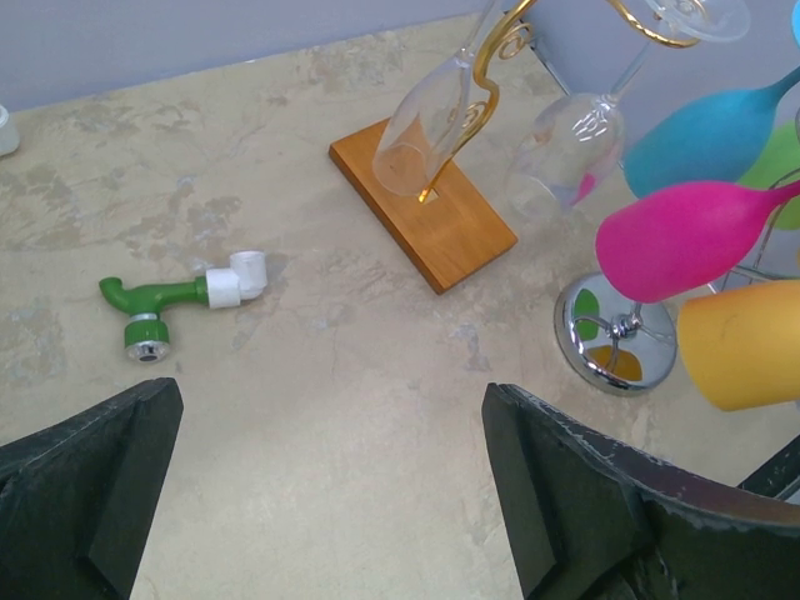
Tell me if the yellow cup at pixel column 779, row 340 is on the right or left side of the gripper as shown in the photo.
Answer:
right
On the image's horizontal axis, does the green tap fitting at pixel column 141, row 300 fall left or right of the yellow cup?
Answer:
left
